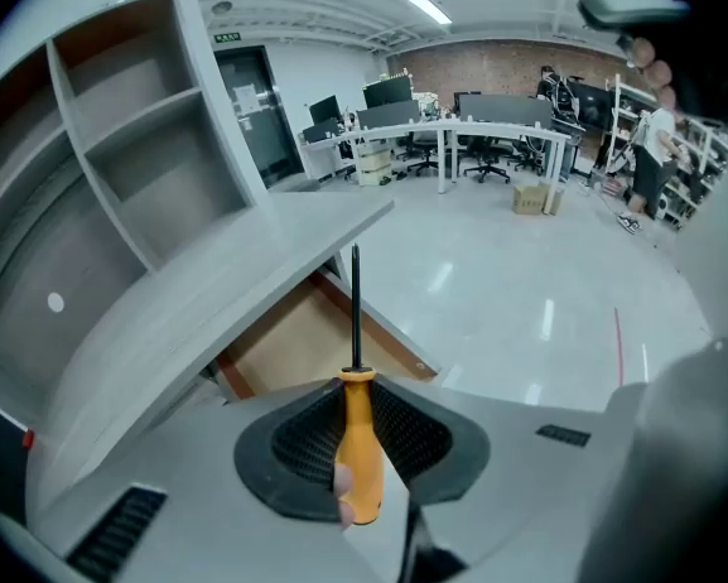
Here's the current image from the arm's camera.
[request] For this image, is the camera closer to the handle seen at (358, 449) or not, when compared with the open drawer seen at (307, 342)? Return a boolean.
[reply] true
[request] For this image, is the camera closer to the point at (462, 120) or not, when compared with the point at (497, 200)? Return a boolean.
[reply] true
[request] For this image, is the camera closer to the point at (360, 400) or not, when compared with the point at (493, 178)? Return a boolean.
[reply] true
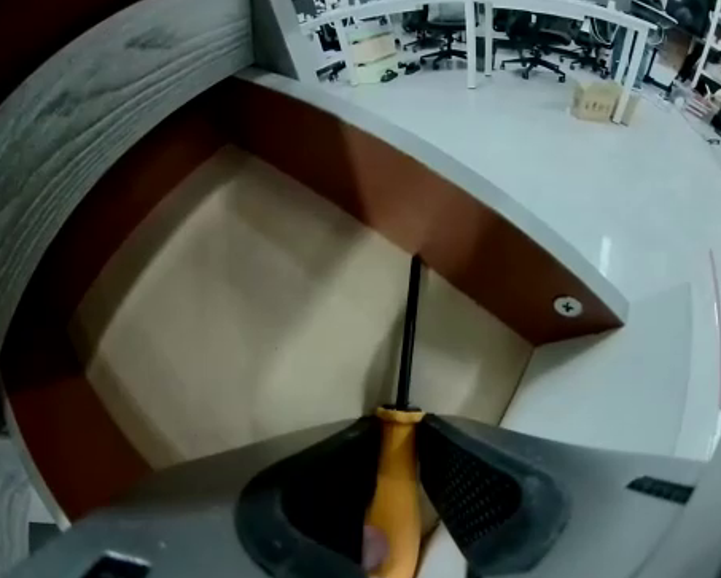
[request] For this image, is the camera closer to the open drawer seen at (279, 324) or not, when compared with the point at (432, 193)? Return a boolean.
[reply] false
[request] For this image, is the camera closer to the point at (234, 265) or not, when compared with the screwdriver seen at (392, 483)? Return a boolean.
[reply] false
